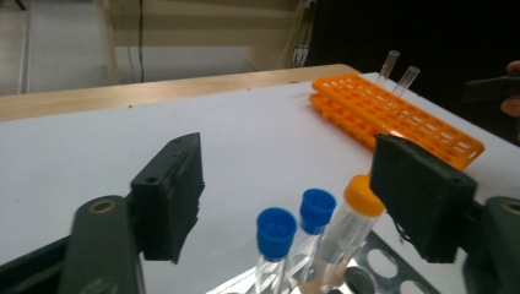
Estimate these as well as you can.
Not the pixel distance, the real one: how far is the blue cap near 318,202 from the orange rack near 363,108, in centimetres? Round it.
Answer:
Just about 31 cm.
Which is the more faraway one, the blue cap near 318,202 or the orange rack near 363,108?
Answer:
I think the orange rack.
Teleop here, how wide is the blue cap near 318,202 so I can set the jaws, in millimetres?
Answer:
15 mm
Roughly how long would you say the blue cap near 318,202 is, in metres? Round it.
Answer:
0.02 m end to end.
